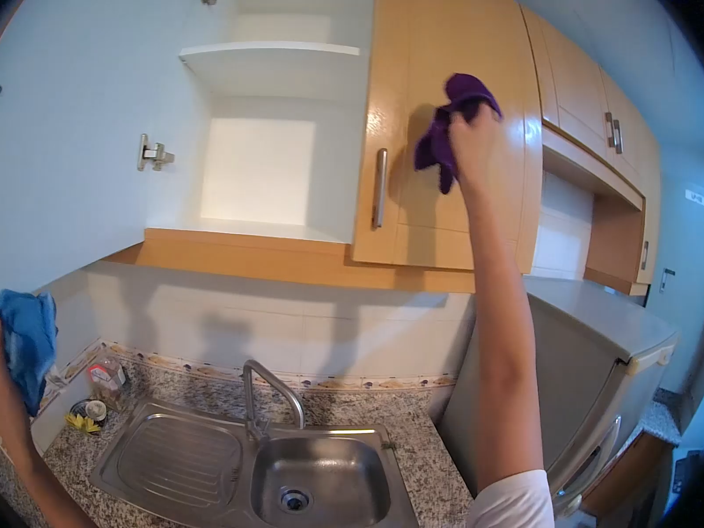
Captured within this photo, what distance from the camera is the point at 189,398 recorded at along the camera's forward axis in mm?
719

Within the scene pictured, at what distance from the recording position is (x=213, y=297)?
68.7cm

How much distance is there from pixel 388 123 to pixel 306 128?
1.228 ft

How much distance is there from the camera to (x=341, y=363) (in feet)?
2.62

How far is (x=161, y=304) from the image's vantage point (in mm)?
657

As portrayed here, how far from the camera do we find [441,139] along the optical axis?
289 mm

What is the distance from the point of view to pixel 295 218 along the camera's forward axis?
0.67 meters

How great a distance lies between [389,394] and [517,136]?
2.736 ft

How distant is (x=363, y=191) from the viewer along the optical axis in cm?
38.3

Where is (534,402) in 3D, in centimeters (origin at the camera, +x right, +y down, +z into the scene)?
(18.1, 13.6, 19.4)

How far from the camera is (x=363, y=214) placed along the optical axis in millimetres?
388

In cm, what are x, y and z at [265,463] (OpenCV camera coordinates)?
(-25.9, 62.5, 64.0)

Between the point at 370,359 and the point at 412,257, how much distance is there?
508 millimetres

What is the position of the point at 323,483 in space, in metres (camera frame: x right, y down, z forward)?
(-0.078, 0.685, 0.630)

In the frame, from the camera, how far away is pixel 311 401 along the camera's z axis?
2.636 feet

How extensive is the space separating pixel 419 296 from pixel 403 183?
0.46 meters

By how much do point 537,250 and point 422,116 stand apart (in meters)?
0.78

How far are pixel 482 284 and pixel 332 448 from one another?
81.7 cm
